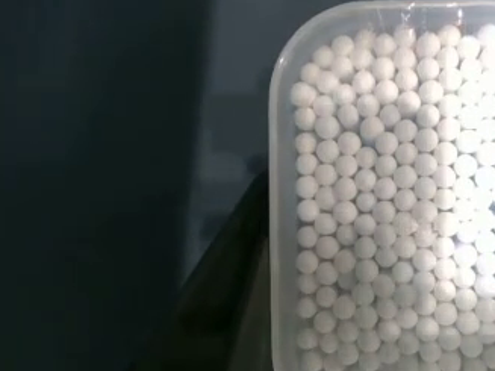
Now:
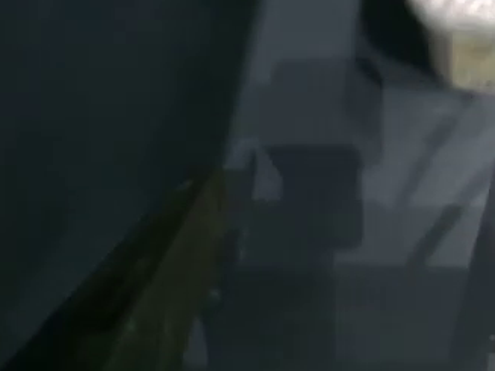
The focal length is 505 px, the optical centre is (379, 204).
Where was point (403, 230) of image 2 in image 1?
out of view
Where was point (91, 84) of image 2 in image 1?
[18, 325]
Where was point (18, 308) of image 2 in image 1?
out of view
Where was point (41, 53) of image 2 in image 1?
out of view
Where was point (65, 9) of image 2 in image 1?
out of view
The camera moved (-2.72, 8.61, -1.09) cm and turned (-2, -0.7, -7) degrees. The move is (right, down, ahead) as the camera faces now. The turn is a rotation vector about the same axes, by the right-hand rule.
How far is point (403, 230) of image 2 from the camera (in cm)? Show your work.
Same point in image 1: out of view, so can't triangulate
Depth by eye ≈ 20.9 cm
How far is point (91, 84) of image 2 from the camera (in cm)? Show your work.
Same point in image 1: (18, 325)
Lens distortion: small
Without the rotation = (18, 325) rotated by (2, 0.7, 7) degrees = (19, 262)
Parallax in y = 262 - 84 = 178 px
Pixels from centre = 262 - 204 = 58 px
Depth = (focal length * move down - pixels from centre * move ahead) / parallax = (505 * 8.61 - 58 * (-1.09)) / 178 = (4348.05 - (-63.22)) / 178 = 4411.27 / 178 = 24.8 cm
